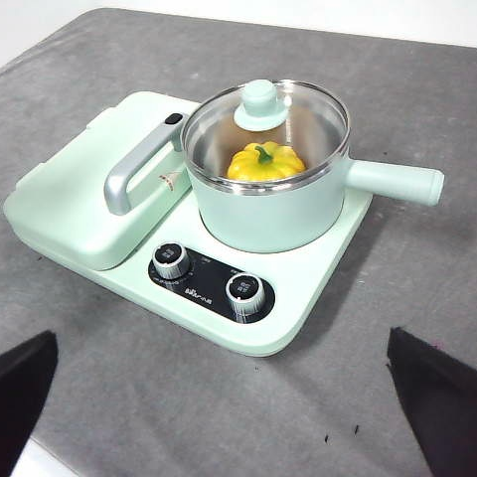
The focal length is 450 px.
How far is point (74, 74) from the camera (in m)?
0.871
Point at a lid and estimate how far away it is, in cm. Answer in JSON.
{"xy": [265, 123], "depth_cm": 40.0}
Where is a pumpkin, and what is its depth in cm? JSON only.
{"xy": [265, 162], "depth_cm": 44.3}
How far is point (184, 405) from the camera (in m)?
0.407
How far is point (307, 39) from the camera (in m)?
0.823
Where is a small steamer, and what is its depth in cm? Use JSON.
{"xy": [268, 213], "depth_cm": 39.5}
